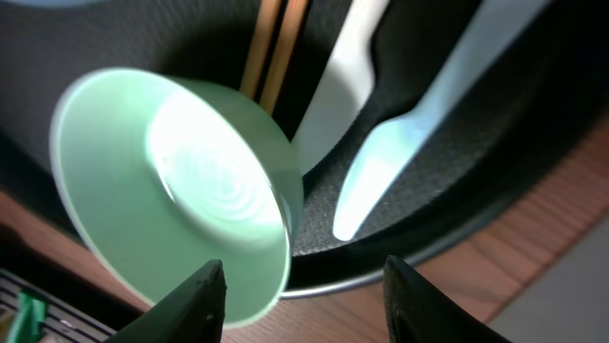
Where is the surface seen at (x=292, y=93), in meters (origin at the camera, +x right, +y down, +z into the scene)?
(-0.004, -0.035, 0.143)

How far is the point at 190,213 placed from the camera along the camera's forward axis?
0.187 m

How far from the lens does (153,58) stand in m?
0.151

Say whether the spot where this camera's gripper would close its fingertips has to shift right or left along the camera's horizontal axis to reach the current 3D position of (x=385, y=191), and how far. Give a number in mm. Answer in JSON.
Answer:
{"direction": "right", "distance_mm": 42}

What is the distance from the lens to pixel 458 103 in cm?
12.8

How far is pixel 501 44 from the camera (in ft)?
0.380

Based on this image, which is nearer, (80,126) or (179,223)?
(80,126)

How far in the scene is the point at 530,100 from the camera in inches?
4.80

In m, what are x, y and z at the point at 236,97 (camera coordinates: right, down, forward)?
(-0.028, -0.032, 0.134)

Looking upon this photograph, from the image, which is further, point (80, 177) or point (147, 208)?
point (147, 208)

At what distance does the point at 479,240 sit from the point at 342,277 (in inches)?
2.91

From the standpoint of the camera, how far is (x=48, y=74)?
0.170m

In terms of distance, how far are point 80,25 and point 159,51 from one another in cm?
4.4

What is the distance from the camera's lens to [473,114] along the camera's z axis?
129mm

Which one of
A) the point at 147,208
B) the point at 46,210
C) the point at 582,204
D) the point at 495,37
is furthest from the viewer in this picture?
the point at 46,210

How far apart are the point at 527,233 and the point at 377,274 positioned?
7.7cm

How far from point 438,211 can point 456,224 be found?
0.034 ft

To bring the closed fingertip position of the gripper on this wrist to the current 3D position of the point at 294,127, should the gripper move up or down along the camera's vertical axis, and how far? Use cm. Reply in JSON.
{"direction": "up", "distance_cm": 5.5}

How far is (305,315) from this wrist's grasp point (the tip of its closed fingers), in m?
0.134

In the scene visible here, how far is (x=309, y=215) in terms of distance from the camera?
0.561 ft

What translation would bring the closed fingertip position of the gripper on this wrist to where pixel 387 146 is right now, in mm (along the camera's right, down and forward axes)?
(39, -46, 46)

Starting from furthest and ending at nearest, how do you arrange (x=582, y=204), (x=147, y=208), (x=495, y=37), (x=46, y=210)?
(x=46, y=210) > (x=147, y=208) > (x=582, y=204) > (x=495, y=37)

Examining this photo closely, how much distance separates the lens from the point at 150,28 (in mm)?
145

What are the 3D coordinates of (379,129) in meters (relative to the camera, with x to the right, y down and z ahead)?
(0.035, -0.018, 0.138)

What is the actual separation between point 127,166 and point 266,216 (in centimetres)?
8.1
